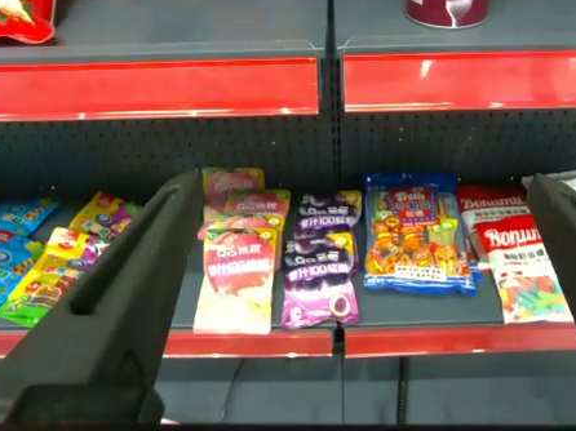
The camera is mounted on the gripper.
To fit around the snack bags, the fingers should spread 15.6 cm.
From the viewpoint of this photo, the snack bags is 67.0 cm away.
